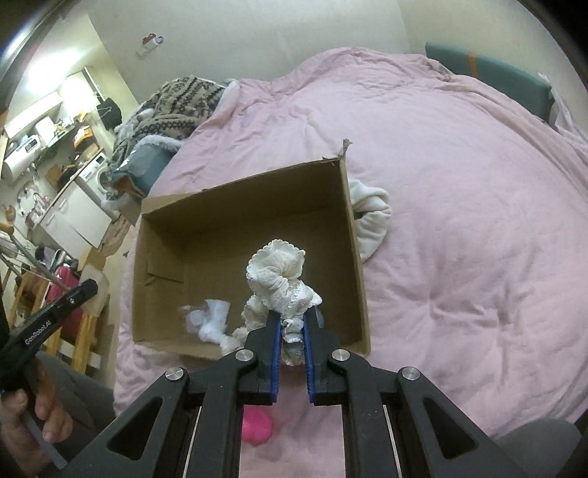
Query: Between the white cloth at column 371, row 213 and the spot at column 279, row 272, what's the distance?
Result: 227 mm
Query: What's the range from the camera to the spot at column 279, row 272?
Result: 114 mm
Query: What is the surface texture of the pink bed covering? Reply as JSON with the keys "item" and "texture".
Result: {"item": "pink bed covering", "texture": "wrinkled"}
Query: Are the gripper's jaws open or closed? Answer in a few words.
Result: Nearly closed, with a small gap
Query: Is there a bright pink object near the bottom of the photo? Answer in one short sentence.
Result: Yes, there is a bright pink object near the bottom.
